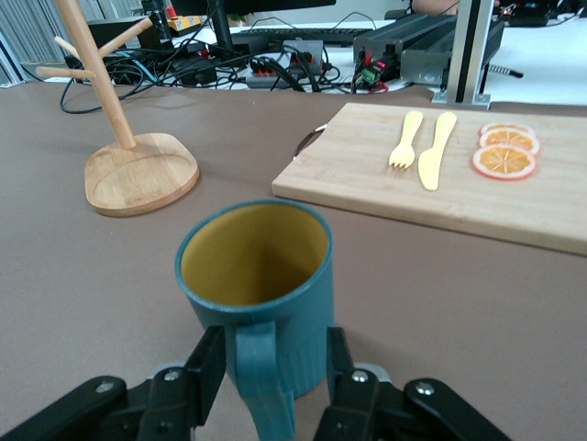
depth at point [42, 377] - 24.8 cm
distance camera to point [526, 62] - 67.1 cm
deeper object, point [80, 213] vs point [227, 348] - point [80, 213]
depth gap point [287, 163] vs point [503, 167] - 10.3 cm
point [212, 356] z distance from camera - 13.9 cm
true distance point [80, 213] to point [287, 163] - 25.3 cm
